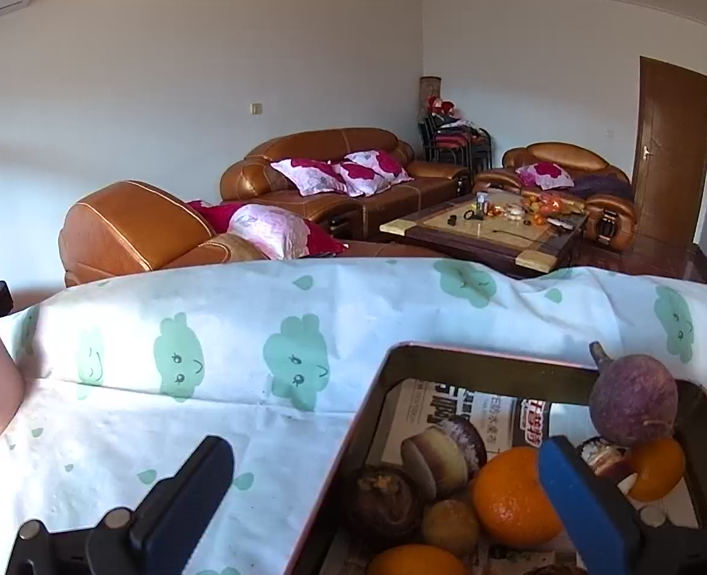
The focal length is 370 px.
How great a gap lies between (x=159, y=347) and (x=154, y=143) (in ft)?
7.585

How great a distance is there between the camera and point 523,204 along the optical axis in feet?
6.276

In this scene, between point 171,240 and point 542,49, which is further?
point 542,49

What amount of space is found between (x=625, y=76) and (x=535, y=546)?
14.964 feet

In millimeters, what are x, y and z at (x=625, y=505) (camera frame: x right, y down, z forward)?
(60, 46, 54)

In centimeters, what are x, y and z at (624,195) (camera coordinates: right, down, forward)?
(248.2, -95.6, 267.1)

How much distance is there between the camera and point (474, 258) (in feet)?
4.612

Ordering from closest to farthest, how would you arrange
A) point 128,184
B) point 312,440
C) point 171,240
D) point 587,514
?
1. point 587,514
2. point 312,440
3. point 171,240
4. point 128,184

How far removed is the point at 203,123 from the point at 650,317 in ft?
8.753

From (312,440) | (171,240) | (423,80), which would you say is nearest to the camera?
(312,440)

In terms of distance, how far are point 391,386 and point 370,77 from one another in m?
3.914

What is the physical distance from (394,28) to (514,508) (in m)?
4.567

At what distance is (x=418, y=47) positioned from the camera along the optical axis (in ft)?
12.712

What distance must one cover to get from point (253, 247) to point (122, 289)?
899mm

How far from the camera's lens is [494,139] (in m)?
3.873

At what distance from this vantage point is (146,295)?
256 mm

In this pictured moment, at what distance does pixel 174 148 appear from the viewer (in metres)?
2.117

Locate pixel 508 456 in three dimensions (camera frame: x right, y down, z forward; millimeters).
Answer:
(66, 72, 136)

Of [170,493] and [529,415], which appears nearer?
[170,493]

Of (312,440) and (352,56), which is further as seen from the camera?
(352,56)

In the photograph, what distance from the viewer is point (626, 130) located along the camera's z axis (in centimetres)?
292.4

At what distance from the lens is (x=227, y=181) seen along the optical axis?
2417 mm

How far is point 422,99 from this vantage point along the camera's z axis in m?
4.109
